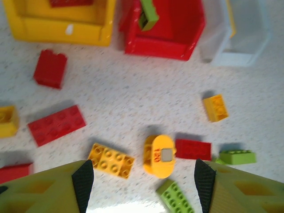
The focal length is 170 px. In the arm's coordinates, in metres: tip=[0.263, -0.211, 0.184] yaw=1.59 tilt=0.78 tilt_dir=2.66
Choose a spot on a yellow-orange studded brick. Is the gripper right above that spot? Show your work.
Yellow-orange studded brick: pixel (111, 161)
Spot straight below the gripper: (96, 151)
Offset right in the image ~ 0.021 m
Offset up in the image ~ -0.012 m
Image right, in the arm's axes = (cos(yaw), sin(yaw)) = (cos(1.59), sin(1.59)) = (-0.019, 1.000)
Image up, in the arm's axes = (-sin(yaw), cos(yaw)) = (-1.000, -0.019)
Move = offset right * image right + offset up * image up = 0.021 * (-0.019, 1.000) + (-0.012) * (-1.000, -0.019) = (0.012, 0.021) m
Goal = tip + move = (0.263, -0.211) + (0.012, 0.021) = (0.275, -0.190) m
Length of the move = sqrt(0.012**2 + 0.021**2) = 0.024 m
Lined up (within 0.02 m)? 0.024 >= 0.02, so no
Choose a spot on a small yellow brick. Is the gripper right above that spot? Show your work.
Small yellow brick: pixel (216, 107)
Spot straight below the gripper: (96, 151)
Offset right in the image ~ 0.218 m
Offset up in the image ~ 0.075 m
Image right, in the arm's axes = (cos(yaw), sin(yaw)) = (cos(1.59), sin(1.59)) = (-0.019, 1.000)
Image up, in the arm's axes = (-sin(yaw), cos(yaw)) = (-1.000, -0.019)
Move = offset right * image right + offset up * image up = 0.218 * (-0.019, 1.000) + 0.075 * (-1.000, -0.019) = (-0.079, 0.217) m
Goal = tip + move = (0.263, -0.211) + (-0.079, 0.217) = (0.184, 0.006) m
Length of the move = sqrt((-0.079)**2 + 0.217**2) = 0.231 m
Lined up (within 0.02 m)? 0.231 >= 0.02, so no
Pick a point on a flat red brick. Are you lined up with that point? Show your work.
Flat red brick: pixel (193, 150)
Spot straight below the gripper: (96, 151)
Offset right in the image ~ 0.161 m
Offset up in the image ~ -0.001 m
Image right, in the arm's axes = (cos(yaw), sin(yaw)) = (cos(1.59), sin(1.59)) = (-0.019, 1.000)
Image up, in the arm's axes = (-sin(yaw), cos(yaw)) = (-1.000, -0.019)
Move = offset right * image right + offset up * image up = 0.161 * (-0.019, 1.000) + (-0.001) * (-1.000, -0.019) = (-0.002, 0.161) m
Goal = tip + move = (0.263, -0.211) + (-0.002, 0.161) = (0.261, -0.050) m
Length of the move = sqrt((-0.002)**2 + 0.161**2) = 0.161 m
Lined up (within 0.02 m)? 0.161 >= 0.02, so no
